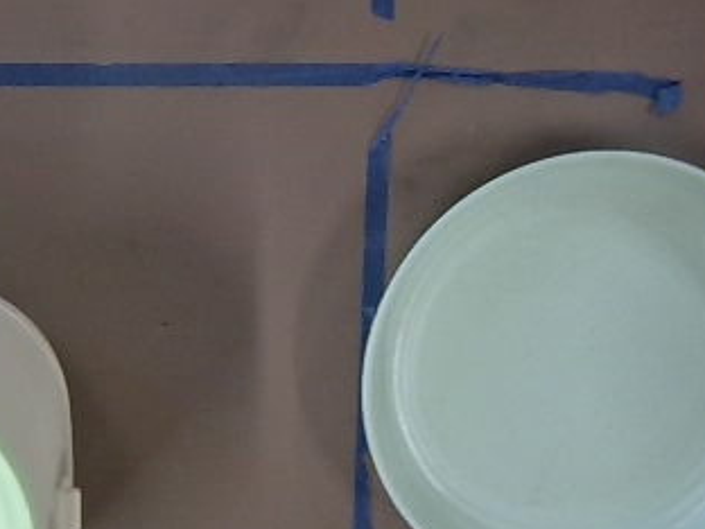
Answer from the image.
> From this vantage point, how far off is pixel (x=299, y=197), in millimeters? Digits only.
458
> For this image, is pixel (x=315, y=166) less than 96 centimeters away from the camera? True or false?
true
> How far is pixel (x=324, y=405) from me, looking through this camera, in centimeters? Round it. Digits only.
48
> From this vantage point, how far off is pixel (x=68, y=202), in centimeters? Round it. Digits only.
44
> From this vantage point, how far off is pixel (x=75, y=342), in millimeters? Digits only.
457
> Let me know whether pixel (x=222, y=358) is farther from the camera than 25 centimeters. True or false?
true
